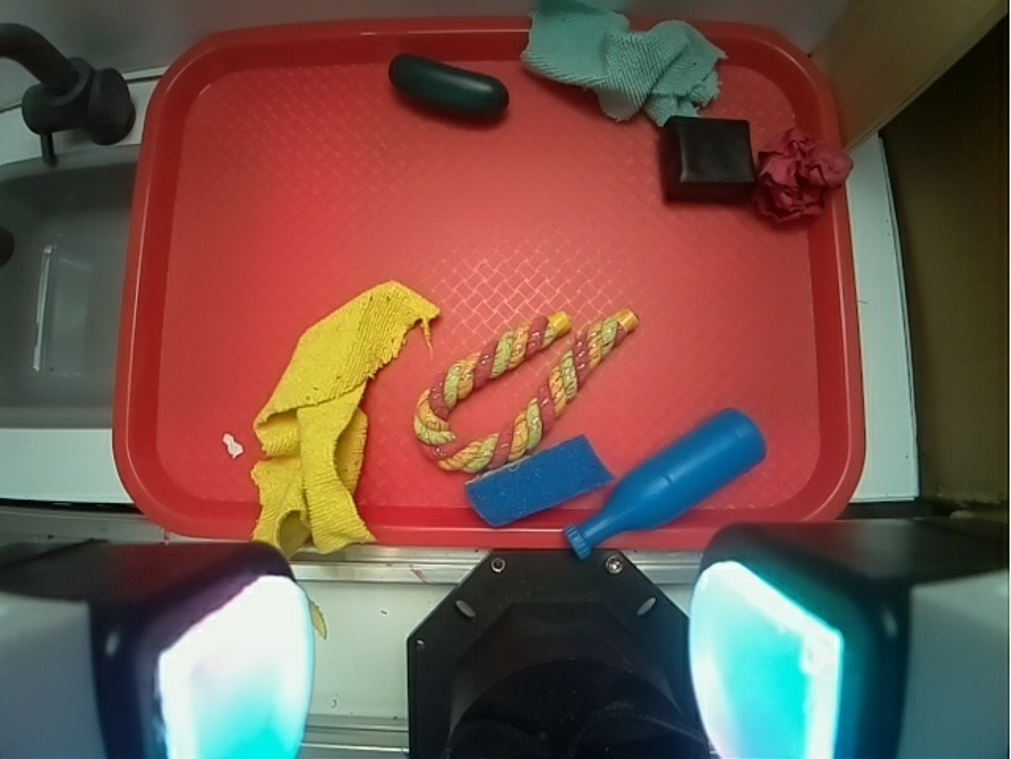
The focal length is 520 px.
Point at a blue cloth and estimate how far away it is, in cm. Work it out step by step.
Pixel: (668, 78)
Edges: (528, 45), (718, 85)
Size in pixels = √((718 − 528)² + (85 − 45)²) = 194 px
True size ≈ 11.8 cm
Distance = focal length × true size ÷ size in pixels = 520 × 11.8 ÷ 194 = 31.6 cm
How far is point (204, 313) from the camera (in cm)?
31.2
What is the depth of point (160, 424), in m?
0.31
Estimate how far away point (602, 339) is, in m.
0.30
